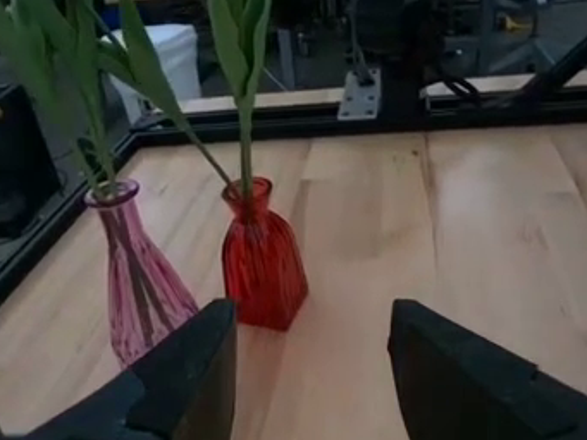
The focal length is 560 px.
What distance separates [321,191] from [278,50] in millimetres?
2804

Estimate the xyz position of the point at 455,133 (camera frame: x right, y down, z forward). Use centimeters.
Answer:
(19.6, -10.5, 68.7)

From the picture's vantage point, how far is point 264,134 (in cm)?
74.2

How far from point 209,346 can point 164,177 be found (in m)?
0.626

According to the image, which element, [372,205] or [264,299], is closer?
[264,299]

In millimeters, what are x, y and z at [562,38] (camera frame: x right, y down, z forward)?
(1430, -970, 3037)

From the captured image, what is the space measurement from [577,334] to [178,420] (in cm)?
39.6

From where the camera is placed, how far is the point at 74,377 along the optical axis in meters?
0.415

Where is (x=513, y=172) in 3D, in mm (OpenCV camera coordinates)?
(228, -49, 588)

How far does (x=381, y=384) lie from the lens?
37.6 centimetres

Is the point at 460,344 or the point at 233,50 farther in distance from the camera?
the point at 233,50

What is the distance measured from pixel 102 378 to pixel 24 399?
0.059 metres

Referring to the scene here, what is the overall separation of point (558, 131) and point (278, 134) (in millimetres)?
337

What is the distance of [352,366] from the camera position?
15.45 inches

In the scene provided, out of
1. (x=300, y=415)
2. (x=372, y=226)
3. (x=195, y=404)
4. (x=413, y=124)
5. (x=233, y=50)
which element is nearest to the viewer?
(x=195, y=404)

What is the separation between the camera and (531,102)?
682mm

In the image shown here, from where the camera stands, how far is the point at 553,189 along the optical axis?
0.549m

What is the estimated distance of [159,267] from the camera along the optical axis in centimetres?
38.0

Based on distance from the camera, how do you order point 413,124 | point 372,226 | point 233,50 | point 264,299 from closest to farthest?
point 233,50
point 264,299
point 372,226
point 413,124

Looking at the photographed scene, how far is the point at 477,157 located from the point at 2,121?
2.123m

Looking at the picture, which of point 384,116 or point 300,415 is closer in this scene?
point 300,415

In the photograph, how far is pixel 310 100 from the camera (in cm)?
82.6

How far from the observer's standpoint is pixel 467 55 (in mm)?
2961
